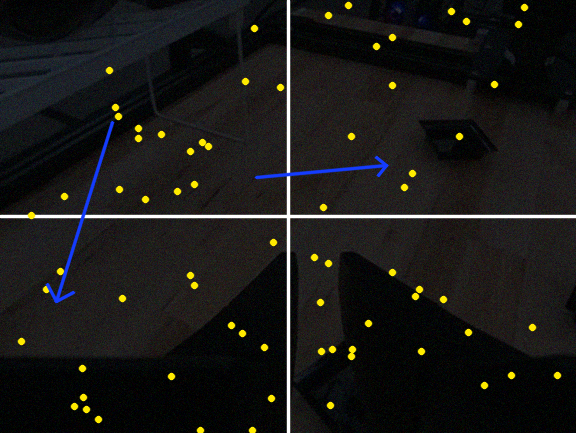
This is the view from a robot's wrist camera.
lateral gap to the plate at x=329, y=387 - Right: 1.7 cm
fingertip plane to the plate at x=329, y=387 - 9.6 cm
